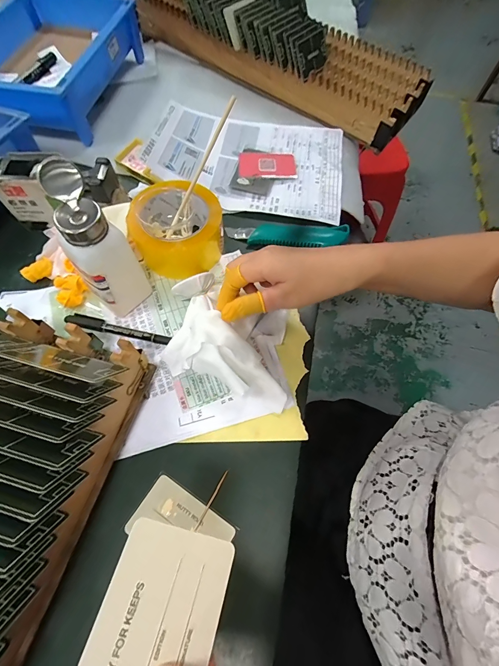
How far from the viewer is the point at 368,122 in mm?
497

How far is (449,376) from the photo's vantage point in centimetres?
112.0

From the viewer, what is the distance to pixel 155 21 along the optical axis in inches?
23.47

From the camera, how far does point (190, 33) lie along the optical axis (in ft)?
1.868

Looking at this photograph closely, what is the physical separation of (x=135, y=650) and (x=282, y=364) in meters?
0.251

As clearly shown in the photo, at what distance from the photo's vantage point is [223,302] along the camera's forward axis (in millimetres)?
319

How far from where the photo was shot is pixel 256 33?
1.610 feet

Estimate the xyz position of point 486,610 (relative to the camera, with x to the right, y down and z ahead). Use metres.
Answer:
(0.149, 0.174, 0.194)

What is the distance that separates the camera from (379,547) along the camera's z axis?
1.087 feet

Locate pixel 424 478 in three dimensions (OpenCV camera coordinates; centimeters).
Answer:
(19.2, 16.0, 34.0)

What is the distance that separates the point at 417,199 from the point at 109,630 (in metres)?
1.731

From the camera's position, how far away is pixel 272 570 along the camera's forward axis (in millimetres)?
268

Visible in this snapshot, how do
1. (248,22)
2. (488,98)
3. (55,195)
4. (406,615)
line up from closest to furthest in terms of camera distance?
1. (55,195)
2. (406,615)
3. (248,22)
4. (488,98)

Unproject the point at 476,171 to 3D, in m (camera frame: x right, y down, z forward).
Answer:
(1.097, -0.776, 1.491)

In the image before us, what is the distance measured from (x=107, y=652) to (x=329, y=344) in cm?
111.7

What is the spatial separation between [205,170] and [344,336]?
2.888 ft

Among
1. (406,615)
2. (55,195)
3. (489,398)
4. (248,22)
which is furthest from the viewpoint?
(489,398)

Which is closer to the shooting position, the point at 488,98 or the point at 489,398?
the point at 489,398

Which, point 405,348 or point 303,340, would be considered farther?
point 405,348

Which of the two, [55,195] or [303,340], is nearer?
[55,195]

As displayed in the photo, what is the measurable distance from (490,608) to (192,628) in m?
0.189

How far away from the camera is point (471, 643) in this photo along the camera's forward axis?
19.6 cm

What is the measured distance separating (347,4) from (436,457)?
0.976m
